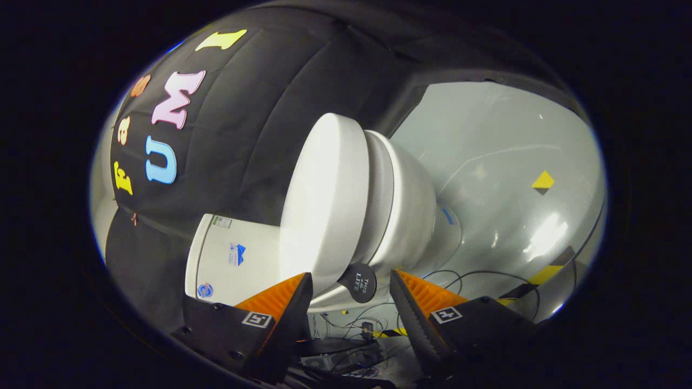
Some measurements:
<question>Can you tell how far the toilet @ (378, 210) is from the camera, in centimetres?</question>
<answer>Maybe 18.1 centimetres.</answer>
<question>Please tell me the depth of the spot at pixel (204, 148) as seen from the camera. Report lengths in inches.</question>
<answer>About 22.7 inches from the camera.</answer>
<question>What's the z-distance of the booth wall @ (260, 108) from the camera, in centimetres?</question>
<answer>56.9 centimetres from the camera.</answer>
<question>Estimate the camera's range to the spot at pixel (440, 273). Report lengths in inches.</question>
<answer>Roughly 16.6 inches from the viewpoint.</answer>
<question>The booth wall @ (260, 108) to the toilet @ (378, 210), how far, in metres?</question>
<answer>About 0.723 metres apart.</answer>
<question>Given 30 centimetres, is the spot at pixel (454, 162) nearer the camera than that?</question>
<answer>No.</answer>
